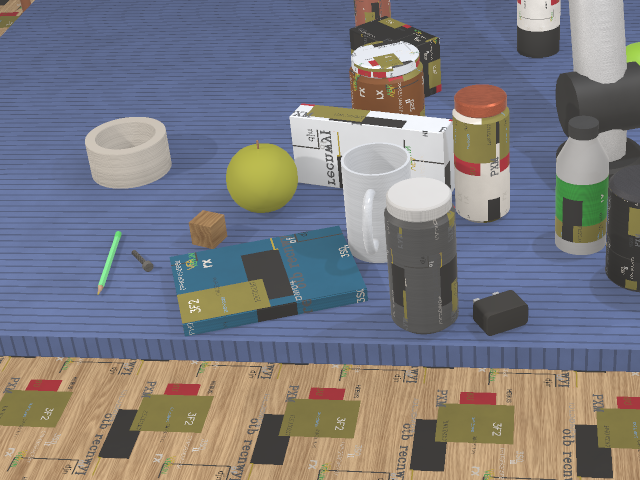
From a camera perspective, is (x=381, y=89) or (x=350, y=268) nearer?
(x=350, y=268)

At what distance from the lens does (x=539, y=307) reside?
3.943 ft

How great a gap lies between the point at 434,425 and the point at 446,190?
1.378 metres

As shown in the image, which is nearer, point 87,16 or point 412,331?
point 412,331

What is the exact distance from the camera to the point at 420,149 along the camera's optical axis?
1366 millimetres

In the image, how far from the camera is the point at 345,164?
128.4 centimetres

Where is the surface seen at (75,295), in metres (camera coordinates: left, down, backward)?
(0.262, 0.060, -1.295)

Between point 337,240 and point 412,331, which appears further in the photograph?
point 337,240

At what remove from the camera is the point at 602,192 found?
1.240m

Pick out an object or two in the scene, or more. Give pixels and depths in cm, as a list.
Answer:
- box [357,127]: 138.4 cm
- book [266,280]: 125.8 cm

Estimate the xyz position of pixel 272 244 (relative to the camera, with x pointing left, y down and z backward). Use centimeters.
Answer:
(5.2, 0.5, -131.7)

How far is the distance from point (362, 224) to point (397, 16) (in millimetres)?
733

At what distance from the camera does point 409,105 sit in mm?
1436

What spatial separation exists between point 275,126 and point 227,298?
417 millimetres

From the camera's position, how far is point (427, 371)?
258.2cm

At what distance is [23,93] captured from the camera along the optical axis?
1760mm

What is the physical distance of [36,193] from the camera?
1497 mm

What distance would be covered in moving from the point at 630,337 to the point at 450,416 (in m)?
1.332
